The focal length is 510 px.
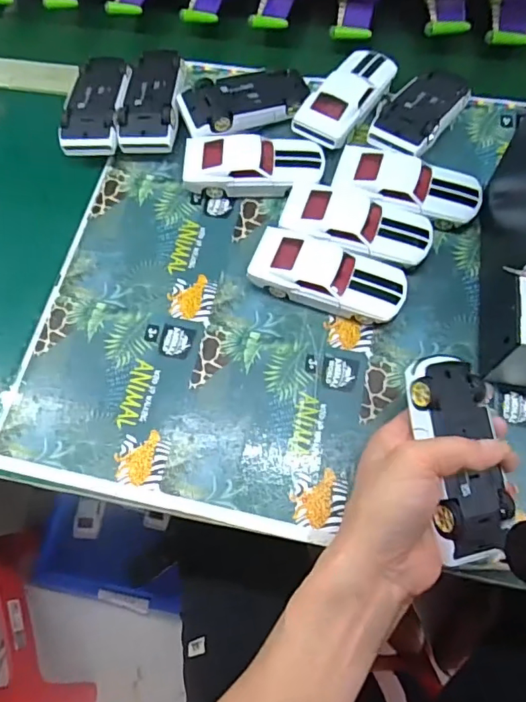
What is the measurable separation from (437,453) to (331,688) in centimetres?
14.7

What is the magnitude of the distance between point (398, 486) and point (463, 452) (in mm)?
46

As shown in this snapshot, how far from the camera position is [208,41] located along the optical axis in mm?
618

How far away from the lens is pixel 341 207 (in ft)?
1.44

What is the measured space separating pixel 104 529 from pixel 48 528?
0.356 ft

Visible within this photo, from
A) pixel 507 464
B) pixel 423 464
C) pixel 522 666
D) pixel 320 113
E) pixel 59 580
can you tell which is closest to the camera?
pixel 423 464

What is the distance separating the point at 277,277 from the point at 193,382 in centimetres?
11.1

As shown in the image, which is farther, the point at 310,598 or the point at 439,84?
the point at 439,84

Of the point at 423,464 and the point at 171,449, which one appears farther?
the point at 171,449

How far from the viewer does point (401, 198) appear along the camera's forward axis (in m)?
0.45

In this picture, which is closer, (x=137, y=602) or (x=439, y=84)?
(x=439, y=84)

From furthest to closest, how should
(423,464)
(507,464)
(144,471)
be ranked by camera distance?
(144,471) → (507,464) → (423,464)

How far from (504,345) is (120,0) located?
55.4 centimetres

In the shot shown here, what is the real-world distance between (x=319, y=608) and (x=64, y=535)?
0.89m

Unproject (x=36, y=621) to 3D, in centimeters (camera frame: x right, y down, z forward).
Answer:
(-43.2, 51.5, 96.7)

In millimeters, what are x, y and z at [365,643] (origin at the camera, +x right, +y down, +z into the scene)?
(59, 168, 291)

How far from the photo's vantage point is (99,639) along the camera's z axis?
987 millimetres

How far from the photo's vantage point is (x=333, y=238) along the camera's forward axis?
0.43 m

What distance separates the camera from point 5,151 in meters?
0.52

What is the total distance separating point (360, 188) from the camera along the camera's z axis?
449mm

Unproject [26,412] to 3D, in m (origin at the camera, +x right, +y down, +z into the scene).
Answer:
(-0.195, 0.051, 0.417)

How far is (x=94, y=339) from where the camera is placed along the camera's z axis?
439 mm

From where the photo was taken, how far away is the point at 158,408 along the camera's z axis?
414 mm
